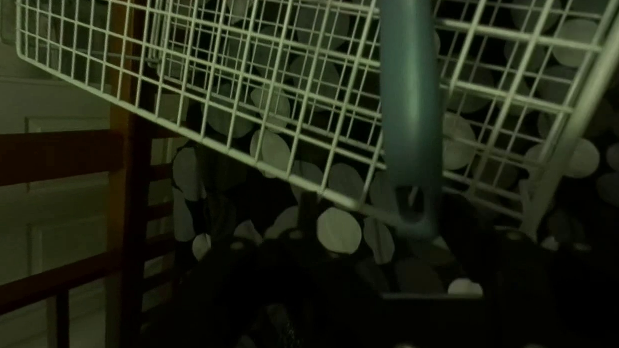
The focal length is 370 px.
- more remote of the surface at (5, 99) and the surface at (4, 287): The surface at (5, 99)
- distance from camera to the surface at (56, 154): 0.62 metres
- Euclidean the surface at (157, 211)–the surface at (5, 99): 0.75 metres
